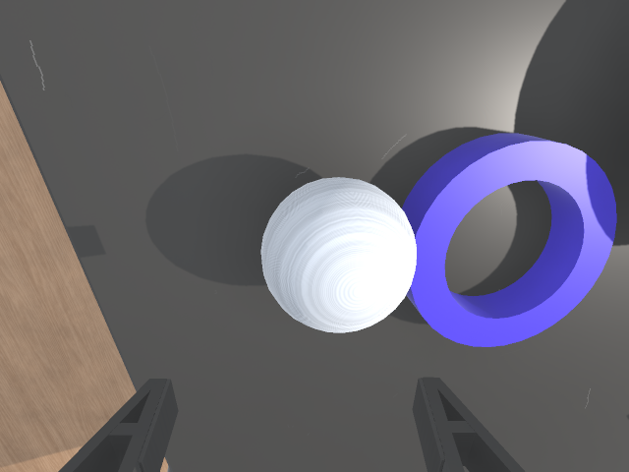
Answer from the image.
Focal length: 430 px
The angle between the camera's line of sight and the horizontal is 66°.
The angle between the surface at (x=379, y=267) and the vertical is 67°.
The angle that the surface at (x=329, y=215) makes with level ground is 51°.
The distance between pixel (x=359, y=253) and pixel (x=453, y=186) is 7 centimeters.
